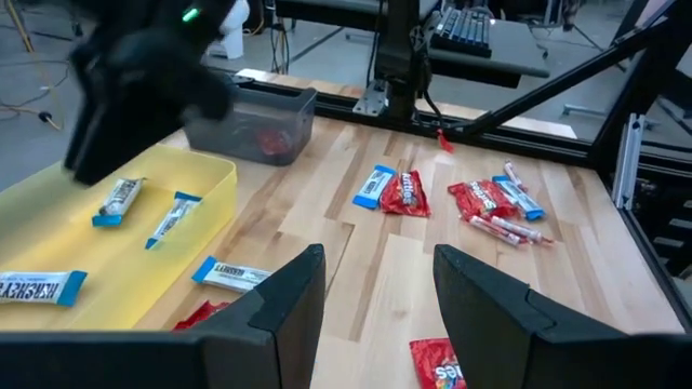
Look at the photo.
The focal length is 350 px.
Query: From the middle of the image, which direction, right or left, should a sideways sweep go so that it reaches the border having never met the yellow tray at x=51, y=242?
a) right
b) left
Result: a) right
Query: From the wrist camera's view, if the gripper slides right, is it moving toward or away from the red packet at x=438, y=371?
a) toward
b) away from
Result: a) toward
